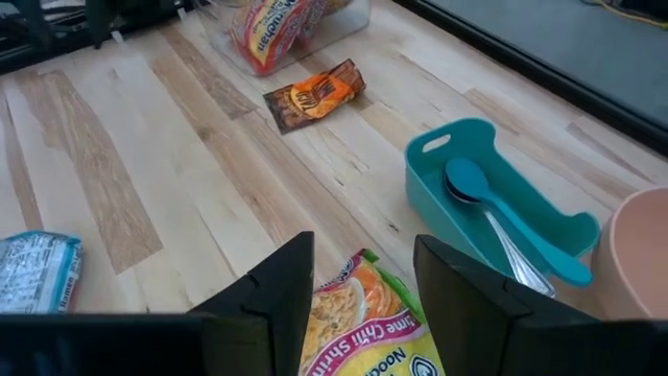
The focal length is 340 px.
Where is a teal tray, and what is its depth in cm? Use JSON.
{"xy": [565, 231], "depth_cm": 29.0}
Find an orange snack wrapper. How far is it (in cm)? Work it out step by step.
Pixel: (303, 102)
Opposite edges: (272, 115), (361, 78)
Size in the image = sqrt((361 - 272)^2 + (115 - 78)^2) = 96 px
Physical size: about 12.0 cm
Distance from the camera = focal length * physical size / size in the image = 340 * 12.0 / 96 = 42.5 cm
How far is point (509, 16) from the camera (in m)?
2.297
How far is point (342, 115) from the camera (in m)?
0.426
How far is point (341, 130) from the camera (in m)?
0.412
